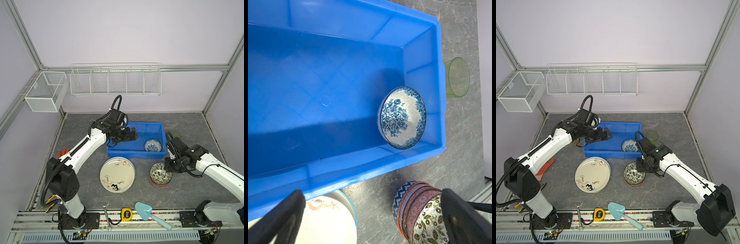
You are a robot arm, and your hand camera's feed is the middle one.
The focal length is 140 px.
pixel column 408, row 203 z-depth: 27.5 cm
pixel column 307, row 86 z-depth: 24.3 cm
pixel column 353, row 24 z-depth: 23.3 cm
pixel column 469, row 175 z-depth: 50.9 cm
the blue plastic bin located at column 362, row 173 z-depth: 19.8 cm
the green cup located at column 456, row 76 z-depth: 30.0 cm
pixel column 420, row 203 z-depth: 25.9 cm
